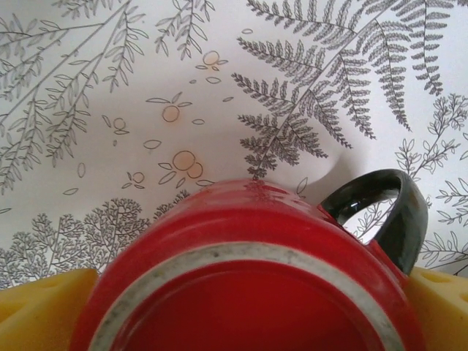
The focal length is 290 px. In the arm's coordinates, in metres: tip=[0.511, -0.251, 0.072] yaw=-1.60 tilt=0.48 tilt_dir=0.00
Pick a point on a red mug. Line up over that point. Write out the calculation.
Red mug: pixel (247, 268)
Where the gripper would land: (241, 280)
Gap right in the image ≈ 0.002 m
Gap up in the image ≈ 0.013 m
Image right, in the arm's axes = (cos(yaw), sin(yaw)) = (cos(-1.60), sin(-1.60)) = (-0.029, -1.000)
Image up, in the arm's axes = (-sin(yaw), cos(yaw)) = (1.000, -0.029)
Move = gap right * image right + gap up * image up = 0.002 * (-0.029, -1.000) + 0.013 * (1.000, -0.029) = (0.013, -0.002) m
Target = tip + move = (0.511, -0.251) + (0.013, -0.002) = (0.524, -0.253) m
Distance to move = sqrt(0.013^2 + (-0.002)^2) = 0.013 m
Lined up to begin with (within 0.02 m)? 0.013 < 0.02, so yes
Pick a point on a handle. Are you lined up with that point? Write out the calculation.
Handle: pixel (400, 235)
Where the gripper would land: (241, 280)
Gap right in the image ≈ 0.046 m
Gap up in the image ≈ 0.015 m
Image right, in the arm's axes = (cos(yaw), sin(yaw)) = (cos(-1.60), sin(-1.60)) = (-0.029, -1.000)
Image up, in the arm's axes = (-sin(yaw), cos(yaw)) = (1.000, -0.029)
Move = gap right * image right + gap up * image up = 0.046 * (-0.029, -1.000) + 0.015 * (1.000, -0.029) = (0.014, -0.046) m
Target = tip + move = (0.511, -0.251) + (0.014, -0.046) = (0.525, -0.297) m
Distance to move = sqrt(0.014^2 + (-0.046)^2) = 0.048 m
Lined up (within 0.02 m)? 0.048 >= 0.02, so no
